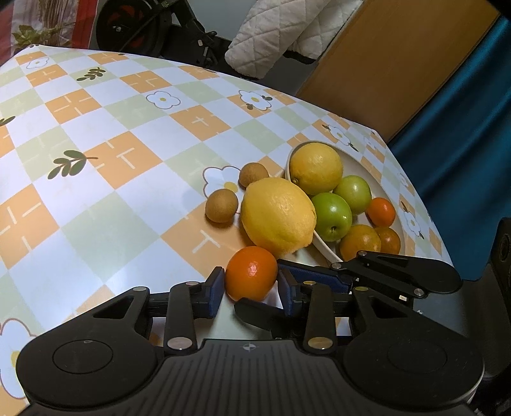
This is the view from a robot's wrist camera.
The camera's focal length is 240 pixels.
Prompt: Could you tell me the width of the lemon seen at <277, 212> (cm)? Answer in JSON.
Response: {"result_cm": 5.4}

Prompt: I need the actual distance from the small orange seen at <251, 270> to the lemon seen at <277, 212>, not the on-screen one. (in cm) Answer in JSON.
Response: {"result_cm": 4.5}

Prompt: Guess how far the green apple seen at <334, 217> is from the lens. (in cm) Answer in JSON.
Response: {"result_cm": 20.4}

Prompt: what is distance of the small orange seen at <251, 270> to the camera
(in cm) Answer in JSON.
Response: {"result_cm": 14.6}

